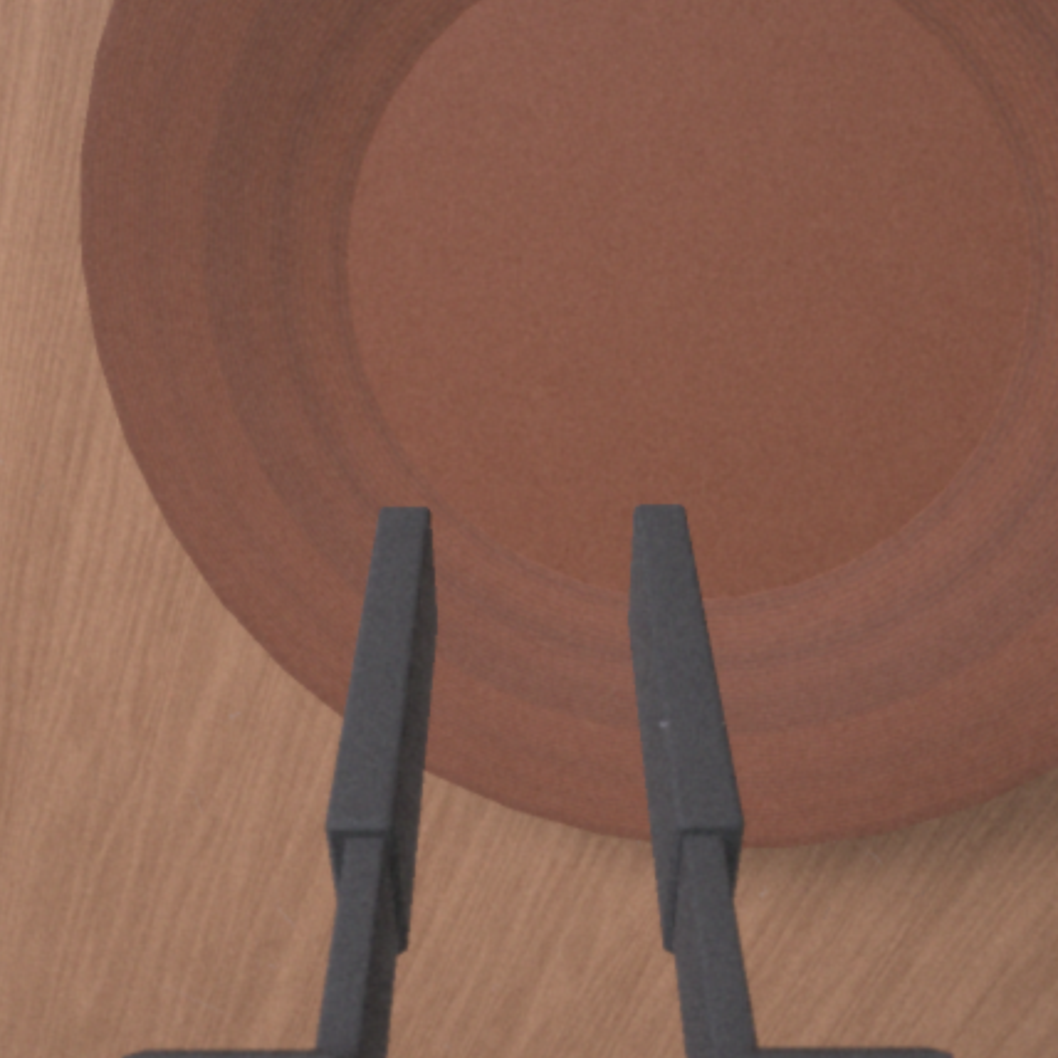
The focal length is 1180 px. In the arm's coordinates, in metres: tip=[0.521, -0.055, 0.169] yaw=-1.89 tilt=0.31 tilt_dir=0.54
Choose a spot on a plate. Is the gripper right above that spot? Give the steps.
Plate: pixel (742, 250)
Going straight down, the gripper lands at: (668, 301)
Offset right in the picture ≈ 0.014 m
Offset up in the picture ≈ 0.011 m
Picture right, in the arm's axes = (cos(yaw), sin(yaw)) = (cos(-1.89), sin(-1.89)) = (-0.314, -0.949)
Picture up, in the arm's axes = (-sin(yaw), cos(yaw)) = (0.949, -0.314)
Move = offset right × picture right + offset up × picture up = 0.014 × (-0.314, -0.949) + 0.011 × (0.949, -0.314) = (0.006, -0.017) m
Target = tip + move = (0.521, -0.055) + (0.006, -0.017) = (0.527, -0.072) m
Distance to move = √(0.006² + (-0.017)²) = 0.018 m
Lined up (within 0.02 m)? 0.018 < 0.02, so yes
